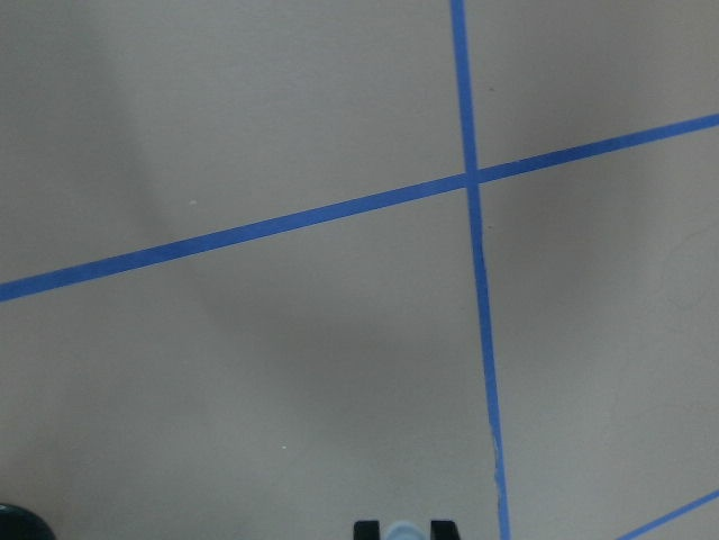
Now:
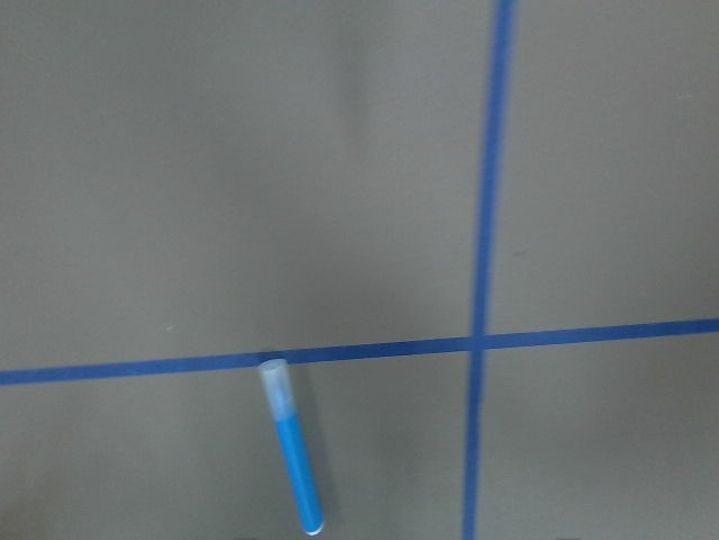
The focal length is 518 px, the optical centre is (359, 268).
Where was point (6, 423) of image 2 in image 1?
[14, 360]
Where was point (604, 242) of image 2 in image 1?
[531, 79]
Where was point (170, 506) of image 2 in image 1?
[201, 419]
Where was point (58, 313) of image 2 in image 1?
[65, 218]
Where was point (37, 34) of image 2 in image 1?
out of view
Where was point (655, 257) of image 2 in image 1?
[568, 88]
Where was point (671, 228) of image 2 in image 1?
[574, 62]
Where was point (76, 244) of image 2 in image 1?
[79, 139]
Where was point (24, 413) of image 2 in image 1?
[34, 343]
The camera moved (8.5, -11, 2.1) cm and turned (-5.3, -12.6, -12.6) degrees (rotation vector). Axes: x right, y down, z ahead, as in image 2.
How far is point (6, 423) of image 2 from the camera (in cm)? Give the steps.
Match in image 1: (14, 360)
Lens distortion: small
Without the rotation = (14, 360) rotated by (5.3, 12.6, 12.6) degrees = (155, 247)
Disparity in y = 247 − 423 = -176 px
Pixels from centre = 247 − 268 = -21 px
Depth = (focal length × move down − pixels from centre × move ahead) / disparity = (518 × (-11) − (-21) × 2.1) / (-176) = (-5698 − (-44.1)) / (-176) = -5653.9 / (-176) = 32.1 cm
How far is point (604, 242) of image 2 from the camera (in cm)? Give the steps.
Match in image 1: (531, 79)
Lens distortion: small
Without the rotation = (531, 79) rotated by (5.3, 12.6, 12.6) degrees = (730, 60)
Disparity in y = 60 − 242 = -182 px
Pixels from centre = 60 − 268 = -208 px
Depth = (focal length × move down − pixels from centre × move ahead) / disparity = (518 × (-11) − (-208) × 2.1) / (-182) = (-5698 − (-436.8)) / (-182) = -5261.2 / (-182) = 28.9 cm
